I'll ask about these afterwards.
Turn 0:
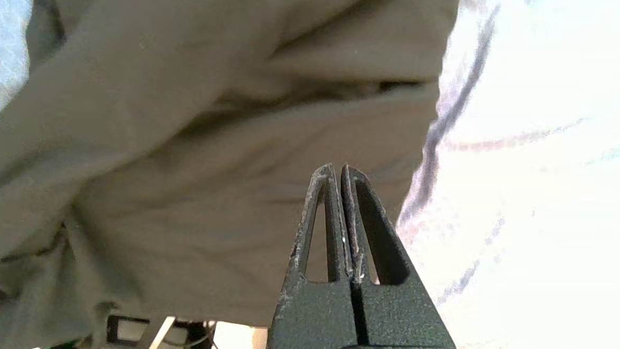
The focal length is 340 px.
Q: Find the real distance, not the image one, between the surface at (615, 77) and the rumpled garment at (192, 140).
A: 0.276m
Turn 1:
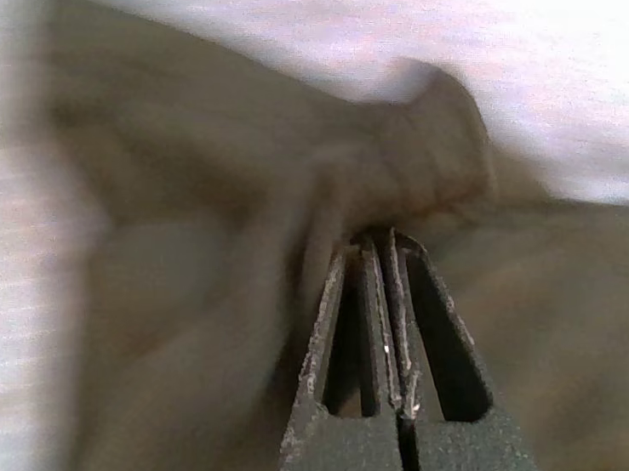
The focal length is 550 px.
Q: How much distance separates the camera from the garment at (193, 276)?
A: 0.163m
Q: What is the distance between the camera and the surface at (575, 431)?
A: 0.180m
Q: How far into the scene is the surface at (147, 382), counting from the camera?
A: 0.160m
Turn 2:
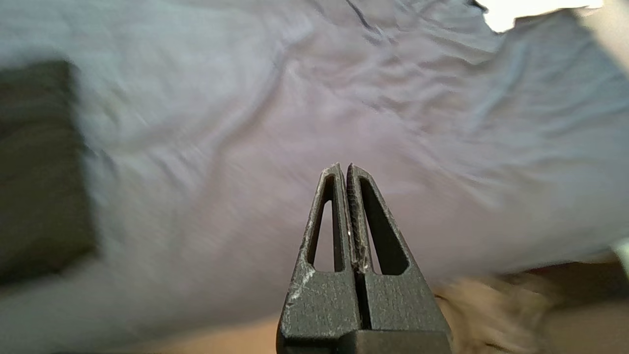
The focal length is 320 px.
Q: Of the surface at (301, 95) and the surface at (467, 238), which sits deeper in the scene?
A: the surface at (301, 95)
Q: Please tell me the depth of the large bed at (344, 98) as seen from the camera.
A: 0.554m
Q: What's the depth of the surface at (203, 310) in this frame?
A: 0.356m
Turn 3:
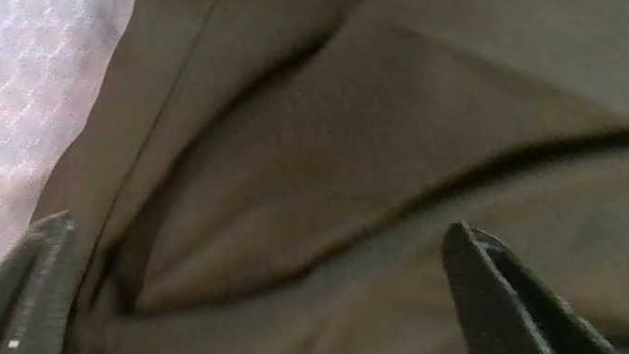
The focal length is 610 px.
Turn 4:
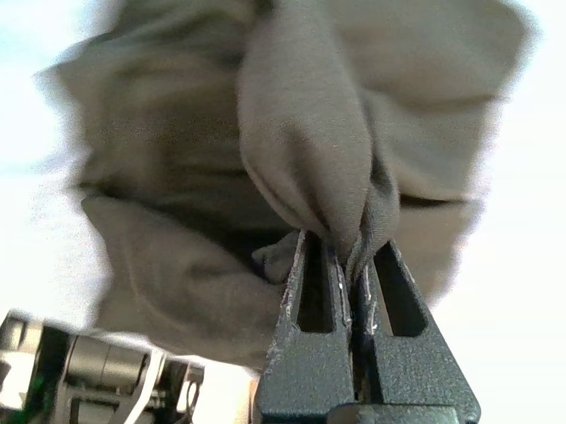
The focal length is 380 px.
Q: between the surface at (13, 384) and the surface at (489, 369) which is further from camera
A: the surface at (13, 384)
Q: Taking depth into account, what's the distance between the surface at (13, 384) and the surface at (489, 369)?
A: 0.738m
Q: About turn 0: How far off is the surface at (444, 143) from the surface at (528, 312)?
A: 0.170m
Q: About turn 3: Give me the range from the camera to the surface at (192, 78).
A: 0.150m
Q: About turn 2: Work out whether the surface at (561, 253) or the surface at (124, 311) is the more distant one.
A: the surface at (561, 253)
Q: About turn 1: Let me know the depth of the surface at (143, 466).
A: 0.157m
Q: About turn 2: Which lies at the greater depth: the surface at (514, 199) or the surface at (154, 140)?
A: the surface at (514, 199)
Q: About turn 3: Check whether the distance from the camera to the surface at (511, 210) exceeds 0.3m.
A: no
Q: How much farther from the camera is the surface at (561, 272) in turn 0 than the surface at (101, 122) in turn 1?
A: 0.107m
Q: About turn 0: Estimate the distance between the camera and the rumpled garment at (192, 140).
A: 0.171m
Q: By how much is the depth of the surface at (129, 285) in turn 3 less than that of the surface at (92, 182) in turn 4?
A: 0.068m
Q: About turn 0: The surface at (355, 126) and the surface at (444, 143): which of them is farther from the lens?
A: the surface at (444, 143)
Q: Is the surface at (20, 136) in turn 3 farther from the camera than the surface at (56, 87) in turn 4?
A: no
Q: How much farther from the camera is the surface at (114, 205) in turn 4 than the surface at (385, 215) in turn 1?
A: 0.052m
